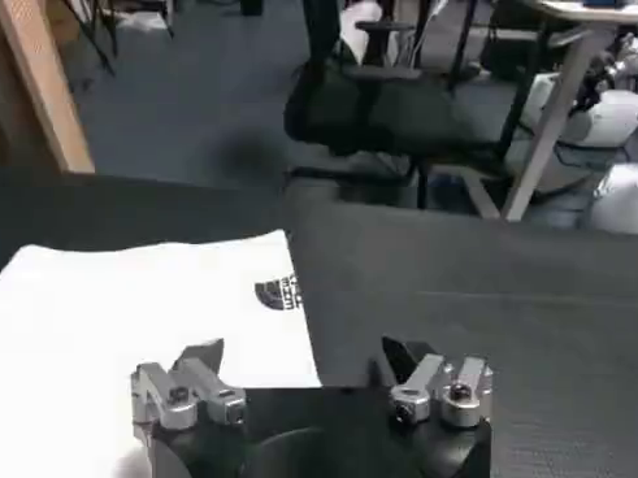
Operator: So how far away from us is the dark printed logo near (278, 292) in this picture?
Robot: The picture puts the dark printed logo near (278, 292) at a depth of 0.9 ft.
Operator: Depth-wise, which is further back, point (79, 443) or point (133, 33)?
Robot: Looking at point (79, 443) and point (133, 33), the one further back is point (133, 33).
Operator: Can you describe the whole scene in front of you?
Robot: A white piece of fabric with a dark printed logo lies on a dark work surface, with your two gripper fingers in the foreground. Beyond the surface there is a black office chair on a grey floor, next to a desk with pale legs. Some white equipment sits on the right side of the background.
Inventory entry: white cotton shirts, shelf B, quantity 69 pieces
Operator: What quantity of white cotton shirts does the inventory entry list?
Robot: 69 pieces
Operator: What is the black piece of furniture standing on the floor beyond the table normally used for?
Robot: Sitting on
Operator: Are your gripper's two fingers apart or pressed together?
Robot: They are apart, with a gap between them.
